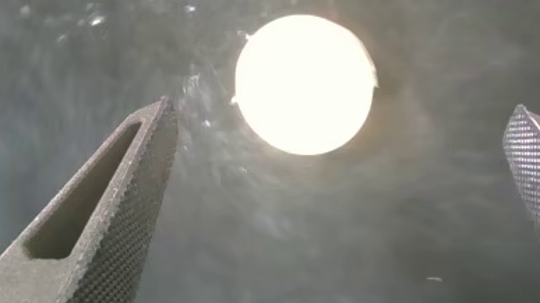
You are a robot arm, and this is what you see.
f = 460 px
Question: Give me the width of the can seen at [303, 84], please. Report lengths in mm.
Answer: 69 millimetres

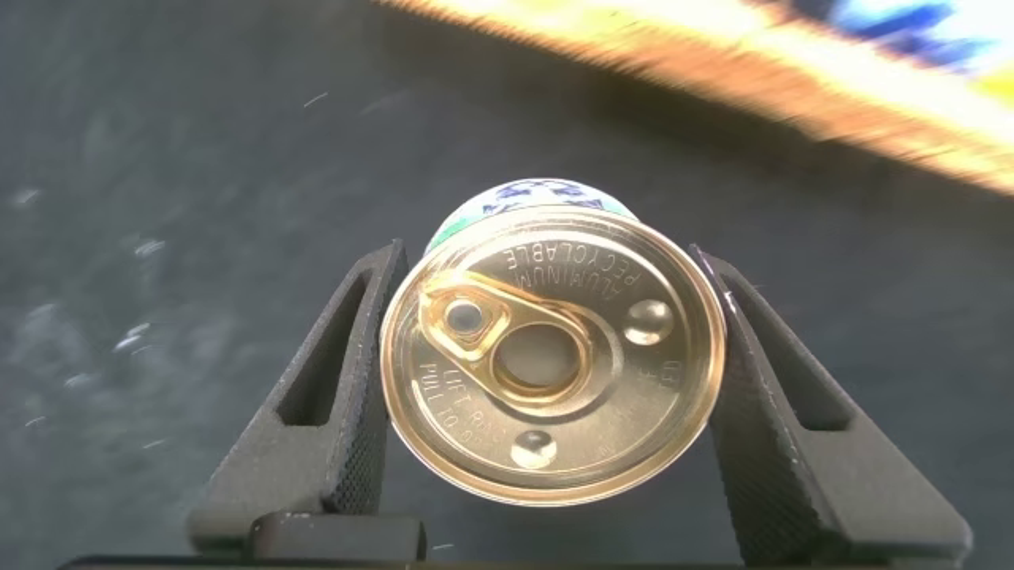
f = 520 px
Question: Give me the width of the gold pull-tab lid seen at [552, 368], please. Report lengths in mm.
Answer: 64 millimetres

